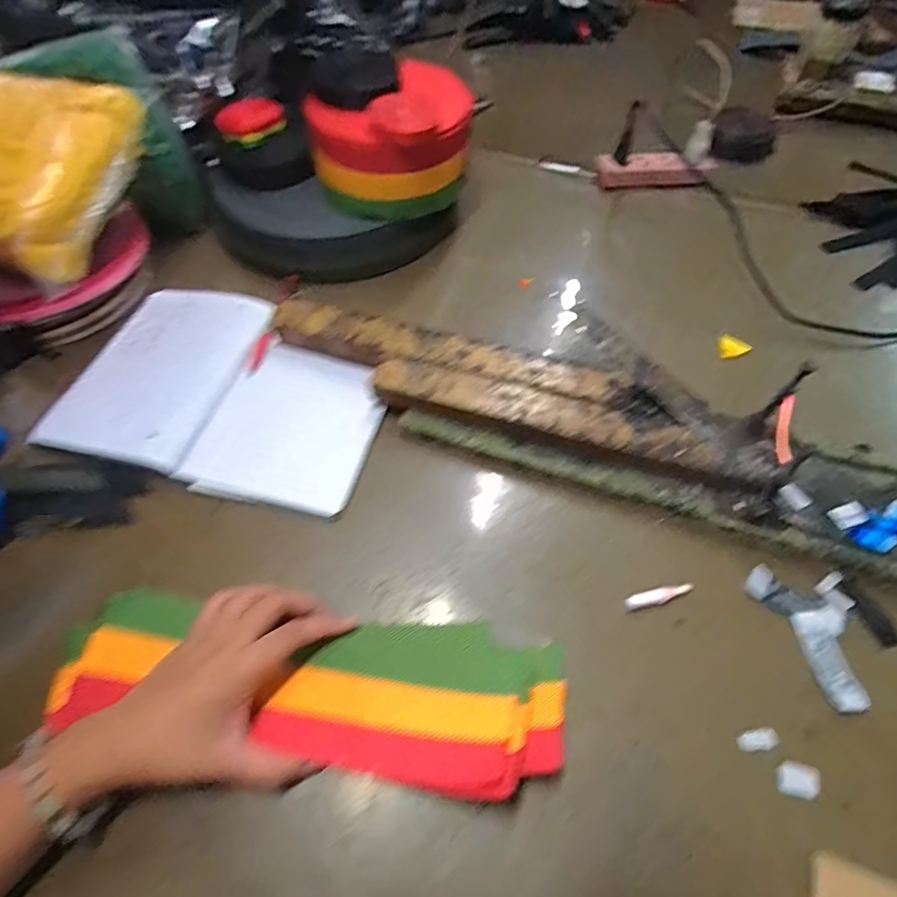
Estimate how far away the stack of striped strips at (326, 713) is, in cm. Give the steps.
Opposite edges: (70, 648), (563, 729)
Physical span ≈ 32.7 cm
Span in pixels = √((563 − 70)² + (729 − 648)²) = 500 px
Focal length ≈ 540 px
Depth = focal length × physical span / span in pixels = 540 × 32.7 / 500 = 35.3 cm
